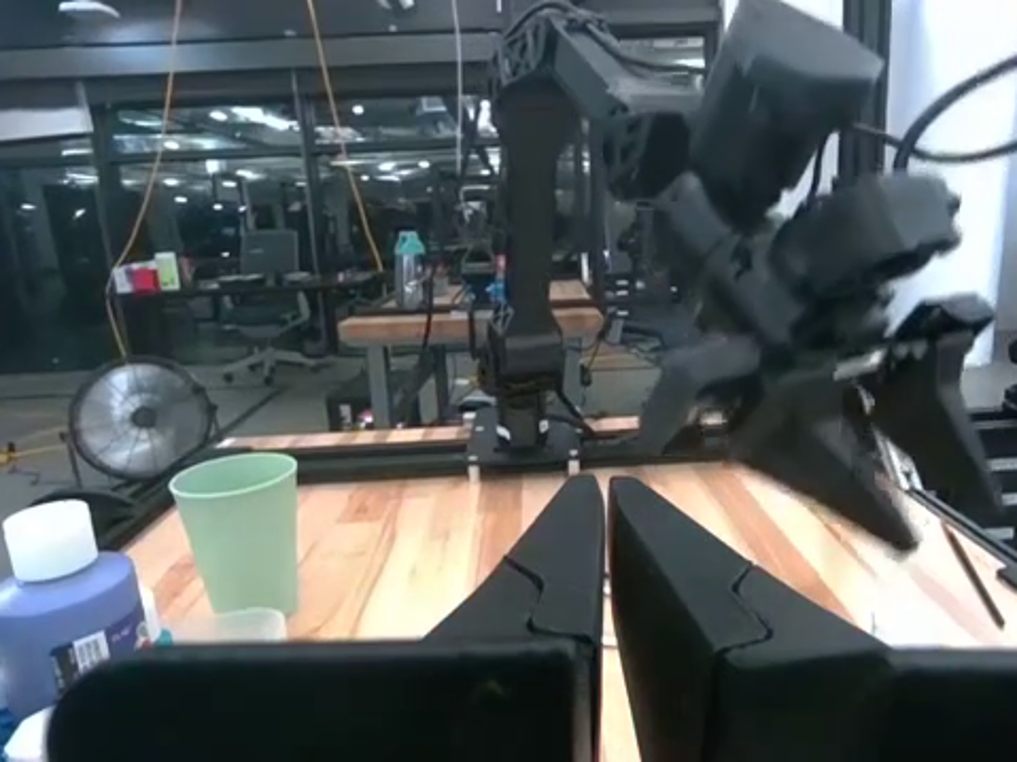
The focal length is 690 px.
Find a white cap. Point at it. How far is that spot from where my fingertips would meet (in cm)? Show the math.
Where the fingertips would meet: at (620, 506), depth ≈ 11.0 cm
White cap: at (49, 529), depth ≈ 26.3 cm
Ahead = object depth - fingertip depth = 26.3 - 11.0 = 15.3 cm
Right of the fingertips ≈ -20.6 cm
Down from the fingertips ≈ 3.6 cm
Total distance = √(ahead² + right² + down²) = √(15.3² + (-20.6)² + 3.6²) = 25.9 cm
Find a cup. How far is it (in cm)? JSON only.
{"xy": [234, 552], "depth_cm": 46.3}
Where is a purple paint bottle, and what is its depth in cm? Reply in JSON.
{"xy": [64, 610], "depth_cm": 25.3}
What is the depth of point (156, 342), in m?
3.849
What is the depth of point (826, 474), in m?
0.278
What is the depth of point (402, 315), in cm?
194.2
